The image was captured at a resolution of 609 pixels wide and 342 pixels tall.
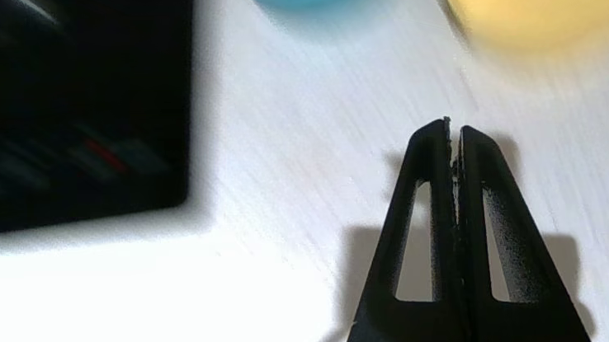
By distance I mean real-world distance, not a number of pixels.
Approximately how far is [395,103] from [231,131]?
110 mm

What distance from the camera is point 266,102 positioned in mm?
370

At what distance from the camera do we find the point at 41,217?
1.243 ft

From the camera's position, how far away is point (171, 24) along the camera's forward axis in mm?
407

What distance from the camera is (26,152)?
0.398 metres

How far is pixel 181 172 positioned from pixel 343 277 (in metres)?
0.128

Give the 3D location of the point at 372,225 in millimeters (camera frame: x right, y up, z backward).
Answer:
(41, -32, -316)

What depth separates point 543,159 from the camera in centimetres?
30.2

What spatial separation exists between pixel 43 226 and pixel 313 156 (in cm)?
18.1

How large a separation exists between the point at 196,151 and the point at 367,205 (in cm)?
12.1

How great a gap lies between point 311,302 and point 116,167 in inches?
6.34

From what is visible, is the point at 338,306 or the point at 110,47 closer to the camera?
the point at 338,306

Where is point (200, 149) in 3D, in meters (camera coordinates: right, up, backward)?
(-0.066, 0.014, -0.367)

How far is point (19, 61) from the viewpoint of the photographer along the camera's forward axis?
424 millimetres

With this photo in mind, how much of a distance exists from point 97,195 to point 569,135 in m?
0.301

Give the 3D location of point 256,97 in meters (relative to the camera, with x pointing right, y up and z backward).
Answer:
(-0.031, 0.050, -0.373)

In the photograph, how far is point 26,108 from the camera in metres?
0.410

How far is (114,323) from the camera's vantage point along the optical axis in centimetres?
34.2

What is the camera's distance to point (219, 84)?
38.3 centimetres
